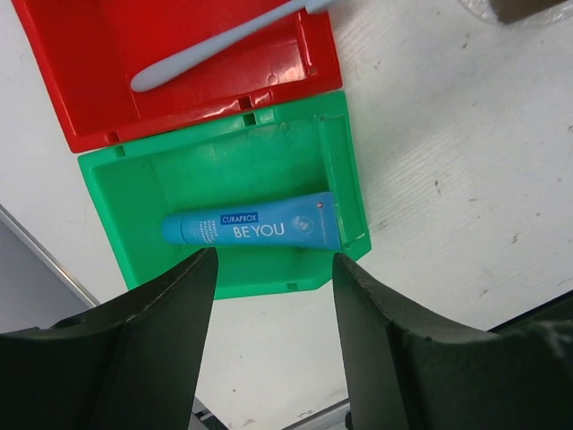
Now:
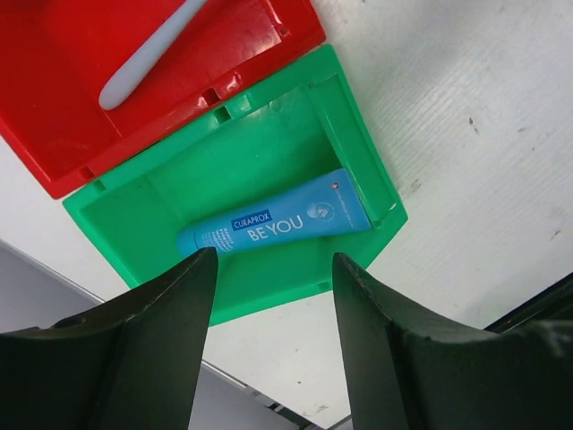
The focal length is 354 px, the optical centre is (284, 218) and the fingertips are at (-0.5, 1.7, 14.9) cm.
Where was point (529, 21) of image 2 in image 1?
[492, 118]
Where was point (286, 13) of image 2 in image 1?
[317, 58]
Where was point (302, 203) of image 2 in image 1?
[288, 213]
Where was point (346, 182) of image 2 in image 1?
[329, 204]
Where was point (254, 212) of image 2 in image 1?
[244, 212]
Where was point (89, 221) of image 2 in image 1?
[97, 181]
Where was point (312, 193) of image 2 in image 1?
[299, 206]
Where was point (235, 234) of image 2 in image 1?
[221, 227]
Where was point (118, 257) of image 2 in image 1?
[112, 221]
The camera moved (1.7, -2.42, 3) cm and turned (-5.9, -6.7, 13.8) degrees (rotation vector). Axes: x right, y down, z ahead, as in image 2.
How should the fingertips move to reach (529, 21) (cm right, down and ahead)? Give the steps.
Match in image 1: (492, 118)
Lens distortion: small, but there's too little parallax to triangulate reliably
Depth ≈ 19.4 cm
Right of the camera ≈ 13.6 cm
Down from the camera ≈ -11.0 cm
From the fingertips = (right, down, depth) − fingertips = (13.6, -11.0, 19.4) − (-0.5, 1.7, 14.9) = (14.1, -12.7, 4.5) cm
Between the fingers? no
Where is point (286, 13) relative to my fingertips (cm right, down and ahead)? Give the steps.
Match in image 1: (317, 58)
Lens distortion: small
With the camera's turn undone = (317, 58) rotated by (5.9, 6.7, -13.8) degrees = (315, 1)
Disparity in x = 315 − 286 = 29 px
Pixels from centre = 315 − 284 = 31 px
Depth = (focal length × move right − pixels from centre × move ahead) ÷ disparity = (354 × 1.7 − 31 × 3) ÷ 29 = (601.8 − 93) ÷ 29 = 508.8 ÷ 29 = 17.5 cm
Right of the camera = (x − centre x) × depth ÷ focal length = (286 − 284) × 17.5 ÷ 354 = 0.1 cm
Down from the camera = (y − centre y) × depth ÷ focal length = (13 − 218) × 17.5 ÷ 354 = -10.1 cm
From the fingertips = (right, down, depth) − fingertips = (0.1, -10.1, 17.5) − (-0.5, 1.7, 14.9) = (0.6, -11.8, 2.6) cm
Between the fingers? no
